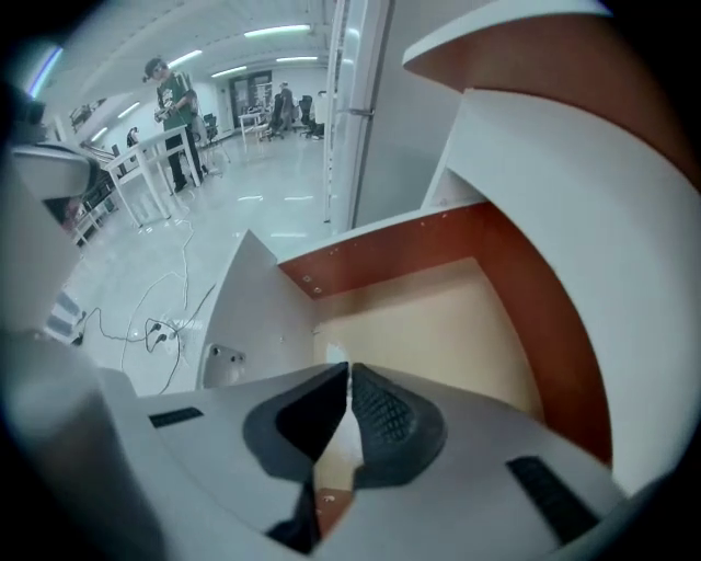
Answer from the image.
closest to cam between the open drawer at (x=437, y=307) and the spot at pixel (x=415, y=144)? The open drawer at (x=437, y=307)
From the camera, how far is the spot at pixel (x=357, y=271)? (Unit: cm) Approx. 22.7 cm
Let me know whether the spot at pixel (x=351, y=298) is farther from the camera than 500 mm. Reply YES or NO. NO
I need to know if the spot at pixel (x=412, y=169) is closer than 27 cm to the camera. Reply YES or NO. NO
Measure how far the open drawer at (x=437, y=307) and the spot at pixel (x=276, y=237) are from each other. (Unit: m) Approx. 1.155 m
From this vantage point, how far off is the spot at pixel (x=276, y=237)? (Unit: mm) Approx. 1099 mm
